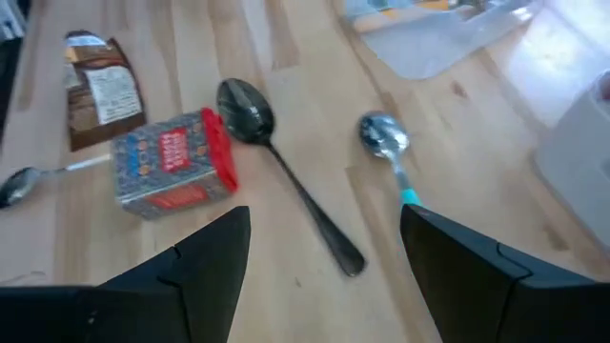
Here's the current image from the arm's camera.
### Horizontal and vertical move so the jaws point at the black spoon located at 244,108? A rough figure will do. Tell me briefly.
About 0.06 meters to the left and 0.01 meters up.

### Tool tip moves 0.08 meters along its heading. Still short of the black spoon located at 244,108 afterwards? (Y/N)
Y

